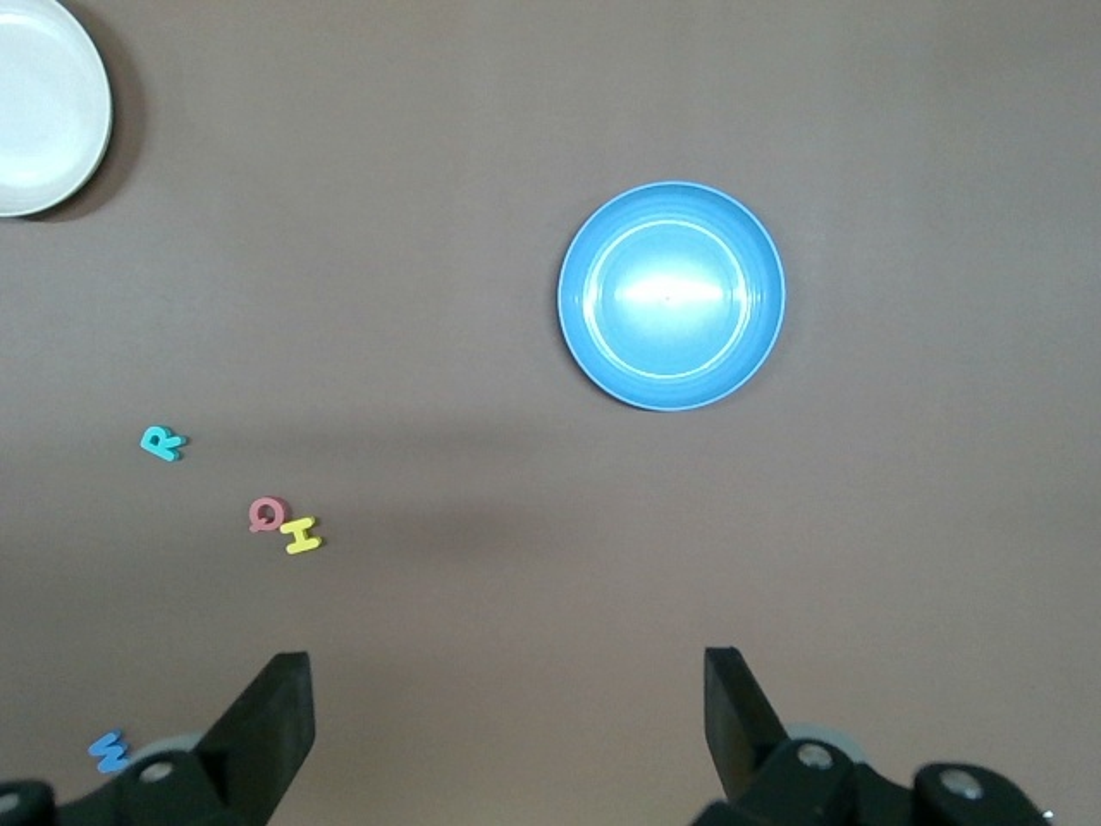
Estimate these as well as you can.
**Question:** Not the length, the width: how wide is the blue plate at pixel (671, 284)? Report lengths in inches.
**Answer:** Roughly 7.7 inches.

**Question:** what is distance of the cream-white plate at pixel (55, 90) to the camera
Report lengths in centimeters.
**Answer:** Approximately 58.6 centimeters.

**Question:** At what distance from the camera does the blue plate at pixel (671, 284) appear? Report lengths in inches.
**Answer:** Around 23.4 inches.

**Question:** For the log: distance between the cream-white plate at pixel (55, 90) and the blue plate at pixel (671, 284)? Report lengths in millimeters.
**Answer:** 573 millimeters or so.

